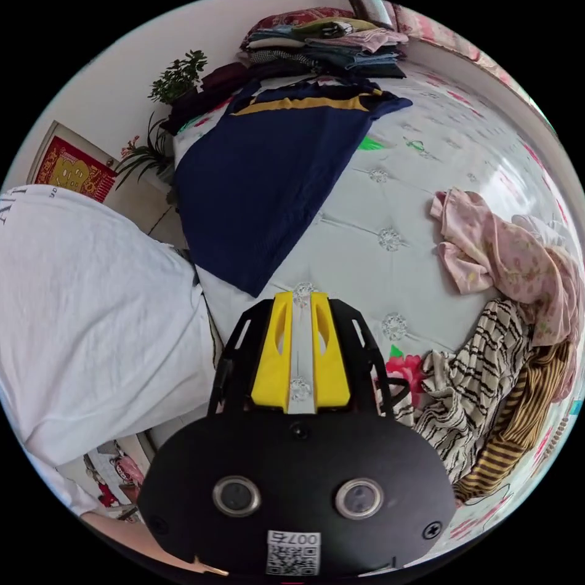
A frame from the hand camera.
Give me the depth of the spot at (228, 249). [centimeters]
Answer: roughly 29.0 cm
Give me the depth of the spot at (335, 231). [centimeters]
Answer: roughly 24.8 cm
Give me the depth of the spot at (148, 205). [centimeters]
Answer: roughly 147.9 cm
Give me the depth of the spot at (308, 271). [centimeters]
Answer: roughly 25.1 cm
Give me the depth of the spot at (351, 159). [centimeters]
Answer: roughly 26.2 cm
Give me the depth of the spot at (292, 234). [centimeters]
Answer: roughly 26.4 cm
